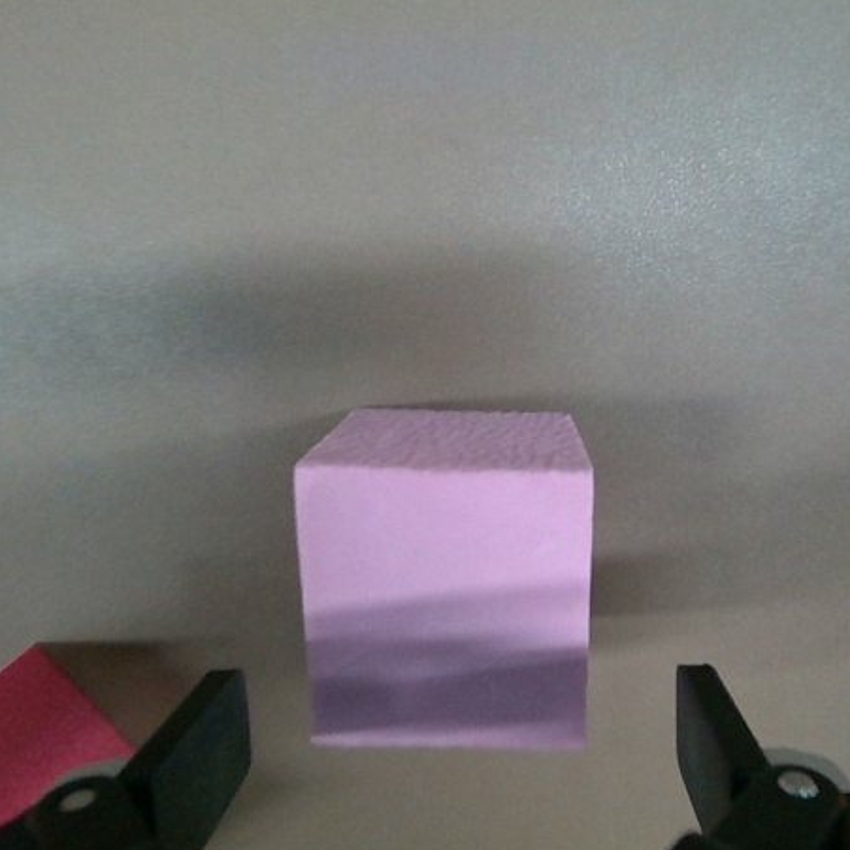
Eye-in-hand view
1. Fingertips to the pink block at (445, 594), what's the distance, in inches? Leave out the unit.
1
